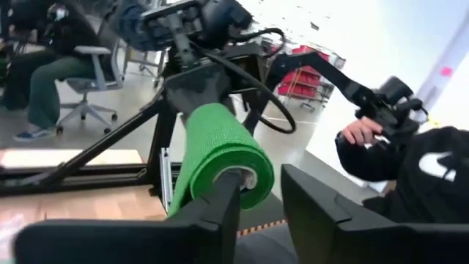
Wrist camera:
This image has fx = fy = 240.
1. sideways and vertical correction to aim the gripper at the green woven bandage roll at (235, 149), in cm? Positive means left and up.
(1.0, 1.2)
